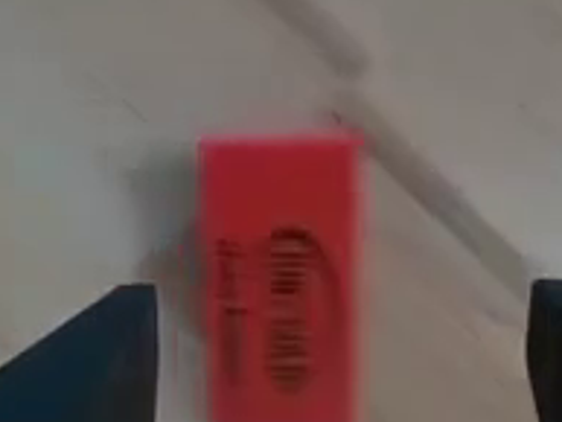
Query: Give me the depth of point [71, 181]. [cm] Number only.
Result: 12.3
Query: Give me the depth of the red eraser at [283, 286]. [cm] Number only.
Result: 12.4
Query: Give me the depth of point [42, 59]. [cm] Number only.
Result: 11.5
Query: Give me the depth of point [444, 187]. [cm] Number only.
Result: 12.6
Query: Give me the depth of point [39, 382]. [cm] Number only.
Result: 7.8
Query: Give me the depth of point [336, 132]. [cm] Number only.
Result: 12.2
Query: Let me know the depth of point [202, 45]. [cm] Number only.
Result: 11.6
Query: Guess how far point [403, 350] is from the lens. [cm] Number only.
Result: 13.7
